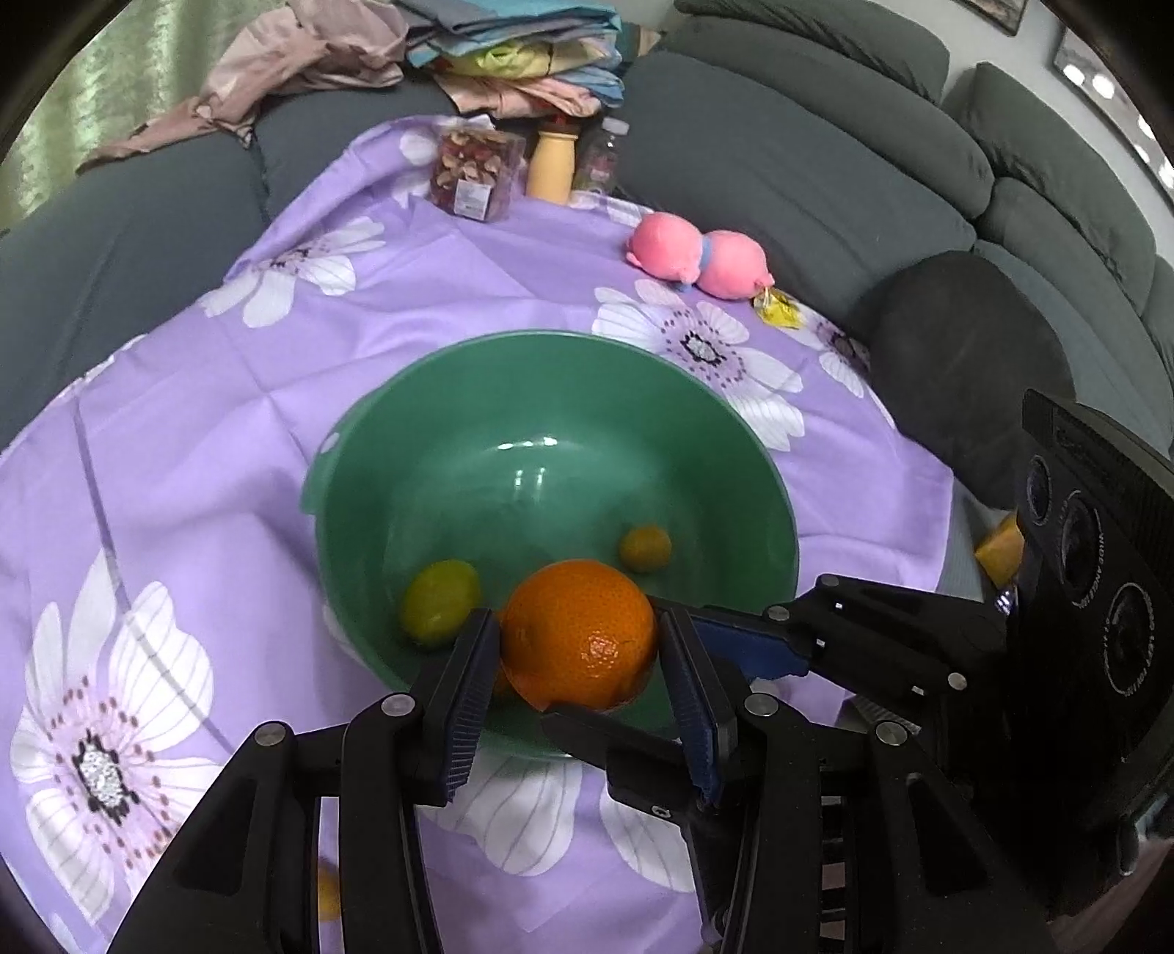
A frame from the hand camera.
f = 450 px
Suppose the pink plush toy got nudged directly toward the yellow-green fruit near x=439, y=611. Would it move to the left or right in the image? left
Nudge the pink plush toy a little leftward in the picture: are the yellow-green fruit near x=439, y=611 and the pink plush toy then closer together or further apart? closer together
